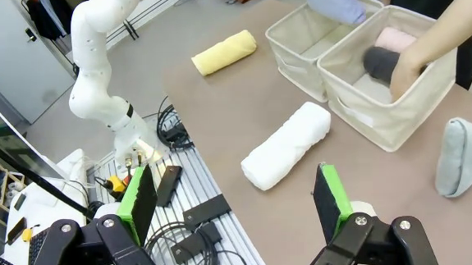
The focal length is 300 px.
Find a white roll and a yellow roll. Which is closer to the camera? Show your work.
White roll: at (271, 162), depth ≈ 59.4 cm
Yellow roll: at (238, 47), depth ≈ 96.8 cm
Comparison: 59.4 < 96.8
Answer: white roll
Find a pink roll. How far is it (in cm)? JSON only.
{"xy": [393, 39], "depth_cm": 66.2}
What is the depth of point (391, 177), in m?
0.516
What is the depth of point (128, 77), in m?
3.197
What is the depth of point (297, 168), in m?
0.632
